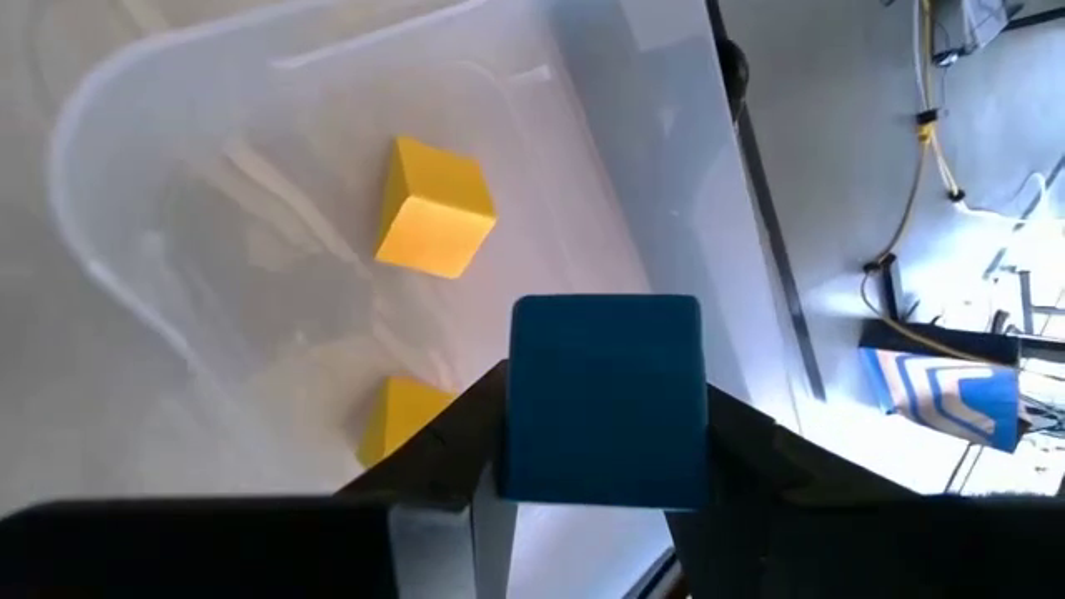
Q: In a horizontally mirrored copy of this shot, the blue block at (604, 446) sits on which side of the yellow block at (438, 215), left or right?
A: Left
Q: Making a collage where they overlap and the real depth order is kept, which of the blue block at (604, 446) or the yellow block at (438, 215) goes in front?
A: The blue block
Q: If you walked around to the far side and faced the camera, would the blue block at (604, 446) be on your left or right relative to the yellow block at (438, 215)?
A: Left
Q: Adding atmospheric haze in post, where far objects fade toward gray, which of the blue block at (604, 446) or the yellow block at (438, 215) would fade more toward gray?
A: The yellow block
